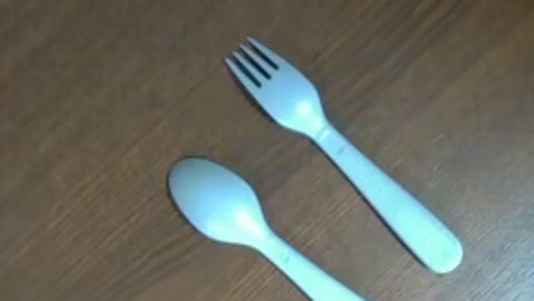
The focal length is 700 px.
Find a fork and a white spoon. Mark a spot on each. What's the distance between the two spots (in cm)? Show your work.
Fork: at (269, 76), depth: about 35.3 cm
White spoon: at (215, 198), depth: about 35.3 cm
Offset across the image: about 6.7 cm
Depth offset = 35.3 - 35.3 = 0.0 cm
Total distance = sqrt(offset across the image^2 + depth offset^2) = sqrt(6.7^2 + 0.0^2) = 6.7 cm
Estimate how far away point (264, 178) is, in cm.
36.3
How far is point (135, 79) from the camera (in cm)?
35.1
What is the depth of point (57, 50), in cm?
34.6
